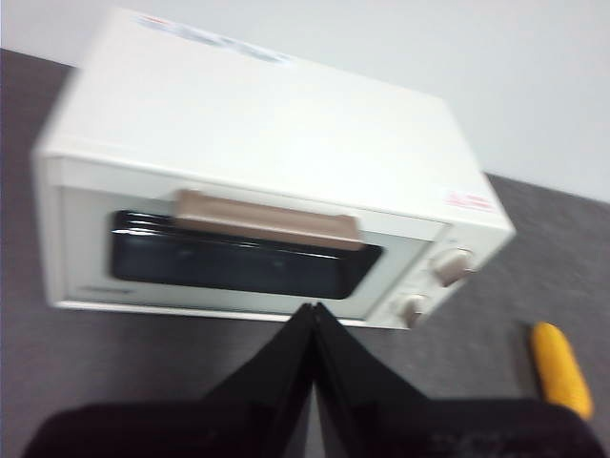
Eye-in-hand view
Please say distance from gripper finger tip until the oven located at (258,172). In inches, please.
8.3
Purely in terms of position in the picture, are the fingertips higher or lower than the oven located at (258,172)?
lower
